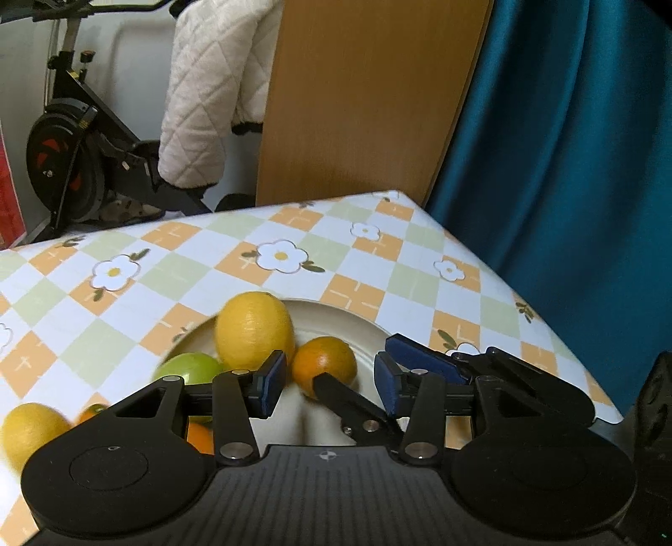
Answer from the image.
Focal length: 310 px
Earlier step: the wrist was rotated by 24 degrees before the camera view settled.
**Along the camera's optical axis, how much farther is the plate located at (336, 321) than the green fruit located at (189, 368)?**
~7.9 cm

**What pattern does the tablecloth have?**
It has a checked pattern with white flowers.

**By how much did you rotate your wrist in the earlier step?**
24 degrees

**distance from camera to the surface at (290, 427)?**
~19.4 cm

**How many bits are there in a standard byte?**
Eight bits

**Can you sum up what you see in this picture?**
A black gripper is in front of a table with fruit on and around a pale plate, with an exercise bike, a wooden panel and a teal curtain beyond.

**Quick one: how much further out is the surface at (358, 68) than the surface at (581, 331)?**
~5.6 cm

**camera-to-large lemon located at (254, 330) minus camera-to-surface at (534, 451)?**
~13.7 cm

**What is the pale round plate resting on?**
The tablecloth-covered table

